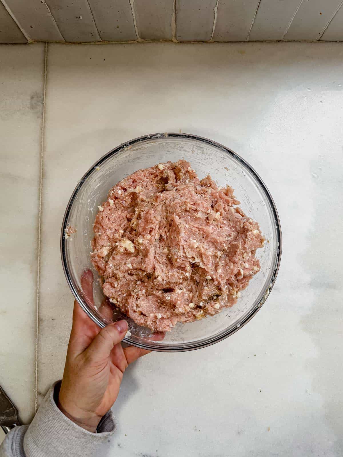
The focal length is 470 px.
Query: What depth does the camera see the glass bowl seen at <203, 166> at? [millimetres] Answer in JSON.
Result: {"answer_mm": 578}
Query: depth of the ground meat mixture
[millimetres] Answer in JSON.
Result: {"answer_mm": 498}
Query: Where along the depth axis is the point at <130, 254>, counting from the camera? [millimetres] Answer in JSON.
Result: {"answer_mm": 511}
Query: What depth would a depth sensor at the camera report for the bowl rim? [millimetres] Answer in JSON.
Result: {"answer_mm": 539}
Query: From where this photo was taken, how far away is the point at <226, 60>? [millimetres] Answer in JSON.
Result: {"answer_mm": 612}
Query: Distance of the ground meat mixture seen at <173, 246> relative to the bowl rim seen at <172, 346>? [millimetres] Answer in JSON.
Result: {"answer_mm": 123}
